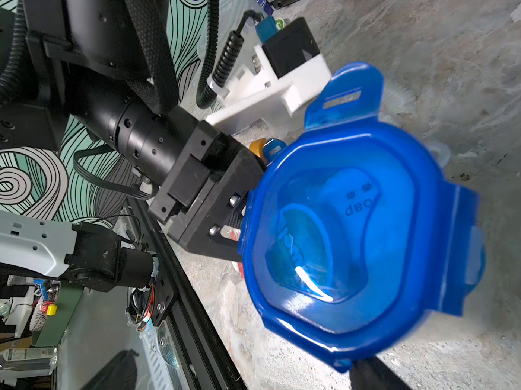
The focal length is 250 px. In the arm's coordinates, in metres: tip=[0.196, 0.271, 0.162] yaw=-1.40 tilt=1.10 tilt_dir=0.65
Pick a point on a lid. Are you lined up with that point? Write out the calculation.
Lid: pixel (356, 247)
Where the gripper would land if lowered straight down: (374, 357)
Error right in the picture ~ 0.046 m (measured in the arm's xy plane; from this camera angle, the point appears left of the landing spot)
Error up in the picture ~ 0.036 m
Picture right, in the arm's axes = (cos(yaw), sin(yaw)) = (cos(-1.40), sin(-1.40)) = (0.170, -0.985)
Picture up, in the arm's axes = (-sin(yaw), cos(yaw)) = (0.985, 0.170)
Move = error right * picture right + error up * picture up = 0.046 * (0.170, -0.985) + 0.036 * (0.985, 0.170) = (0.043, -0.039) m
Goal = tip + move = (0.196, 0.271) + (0.043, -0.039) = (0.239, 0.232) m
Distance to move = sqrt(0.043**2 + (-0.039)**2) = 0.058 m
Lined up (within 0.02 m)? 0.058 >= 0.02, so no
